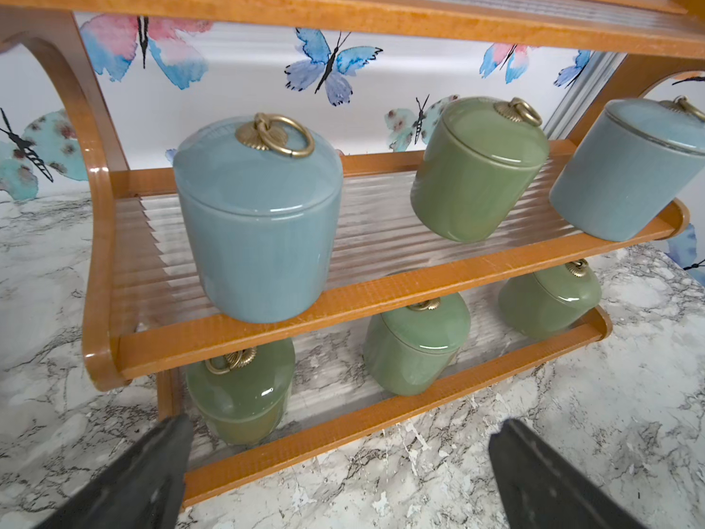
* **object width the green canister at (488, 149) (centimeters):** 7.0
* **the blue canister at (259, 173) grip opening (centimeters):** 6.7
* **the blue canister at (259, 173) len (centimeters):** 9.5
